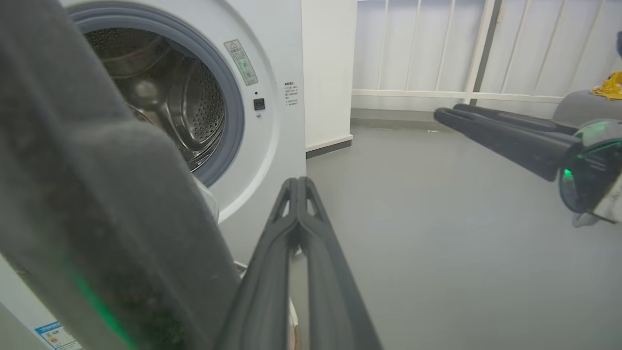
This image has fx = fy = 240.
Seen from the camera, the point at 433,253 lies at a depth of 29 inches.
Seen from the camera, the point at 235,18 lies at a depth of 16 inches.
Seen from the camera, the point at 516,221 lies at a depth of 33 inches.
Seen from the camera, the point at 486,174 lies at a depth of 44 inches.
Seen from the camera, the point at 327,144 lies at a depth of 54 inches.
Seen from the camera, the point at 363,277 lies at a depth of 26 inches.
